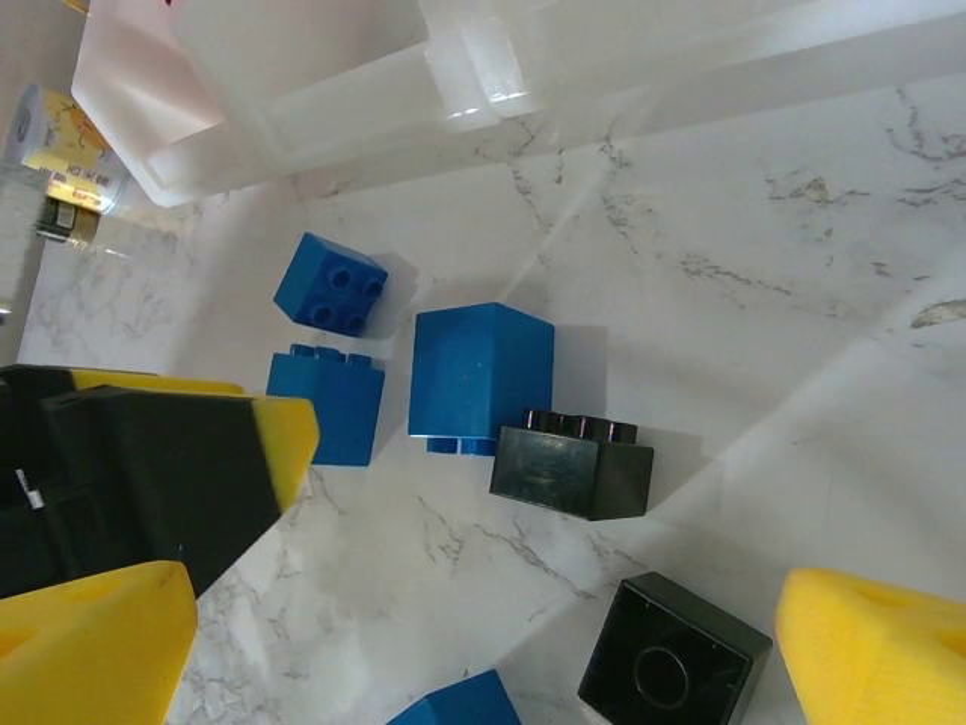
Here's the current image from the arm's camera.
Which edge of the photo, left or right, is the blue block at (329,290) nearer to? left
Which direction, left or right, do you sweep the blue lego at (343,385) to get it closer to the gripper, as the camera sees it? right
